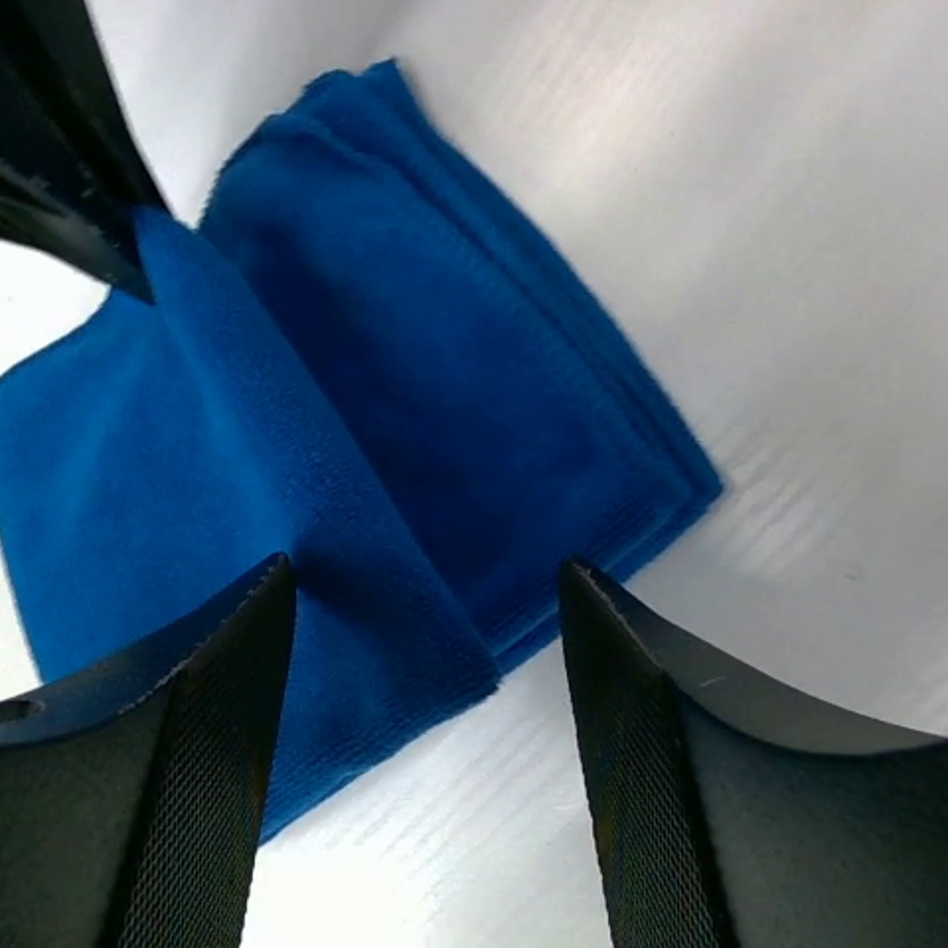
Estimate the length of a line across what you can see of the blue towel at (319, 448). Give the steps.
Actual span ≈ 16.8 cm
Endpoints: (44, 677), (555, 254)
Span in pixels = √((555 − 44)² + (677 − 254)²) = 663 px
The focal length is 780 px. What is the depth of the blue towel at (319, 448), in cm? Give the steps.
Depth = focal length × actual span ÷ span in pixels = 780 × 16.8 ÷ 663 = 19.8 cm
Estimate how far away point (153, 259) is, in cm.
17.0
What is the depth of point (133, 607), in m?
0.191
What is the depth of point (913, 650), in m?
0.145
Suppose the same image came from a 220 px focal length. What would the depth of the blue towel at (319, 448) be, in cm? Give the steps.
Depth = focal length × actual span ÷ span in pixels = 220 × 16.8 ÷ 663 = 5.6 cm
